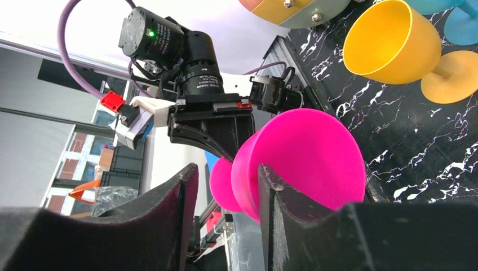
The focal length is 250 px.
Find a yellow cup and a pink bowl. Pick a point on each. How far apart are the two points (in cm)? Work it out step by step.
Yellow cup: pixel (392, 46), depth ≈ 31.9 cm
Pink bowl: pixel (220, 178), depth ≈ 29.8 cm
Gap across the image ≈ 28.2 cm
Depth gap = 31.9 − 29.8 = 2.1 cm
Total distance = √(gap across the image² + depth gap²) = √(28.2² + 2.1²) = 28.3 cm
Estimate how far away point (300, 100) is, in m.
0.61
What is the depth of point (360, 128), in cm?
46.0
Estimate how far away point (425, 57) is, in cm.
25.7
